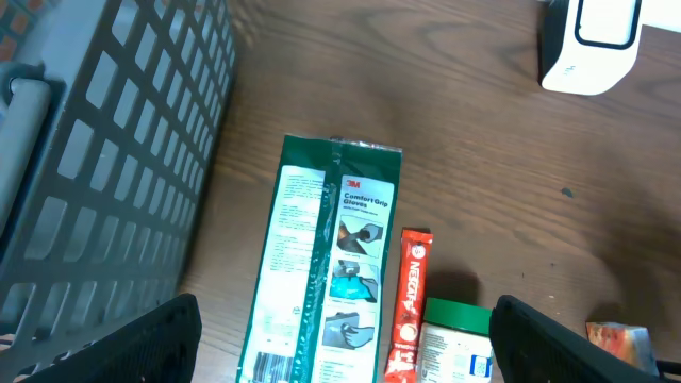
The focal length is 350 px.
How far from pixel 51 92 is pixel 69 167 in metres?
0.032

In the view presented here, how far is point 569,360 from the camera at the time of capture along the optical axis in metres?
0.063

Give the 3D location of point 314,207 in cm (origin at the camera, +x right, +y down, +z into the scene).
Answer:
(-3.1, 1.8, 37.7)

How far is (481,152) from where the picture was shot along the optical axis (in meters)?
0.419

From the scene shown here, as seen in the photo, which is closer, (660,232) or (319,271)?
(319,271)

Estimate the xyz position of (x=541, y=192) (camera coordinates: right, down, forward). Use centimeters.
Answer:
(23.7, 0.0, 41.1)

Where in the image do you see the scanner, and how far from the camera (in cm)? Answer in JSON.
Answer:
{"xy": [591, 43], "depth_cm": 39.3}

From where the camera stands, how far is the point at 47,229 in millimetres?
143

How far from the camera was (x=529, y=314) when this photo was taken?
78 millimetres

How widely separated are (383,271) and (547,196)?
220 millimetres

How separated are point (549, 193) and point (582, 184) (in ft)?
0.149

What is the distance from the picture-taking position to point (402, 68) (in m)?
0.442

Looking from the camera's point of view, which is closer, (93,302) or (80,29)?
(80,29)

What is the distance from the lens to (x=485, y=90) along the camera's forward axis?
44.2 centimetres

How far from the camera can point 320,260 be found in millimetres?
362

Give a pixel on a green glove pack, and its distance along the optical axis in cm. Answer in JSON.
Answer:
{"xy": [324, 265], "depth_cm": 36.1}

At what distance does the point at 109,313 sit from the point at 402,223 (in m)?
0.281

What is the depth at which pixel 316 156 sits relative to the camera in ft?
1.309

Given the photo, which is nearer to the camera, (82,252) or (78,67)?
(78,67)
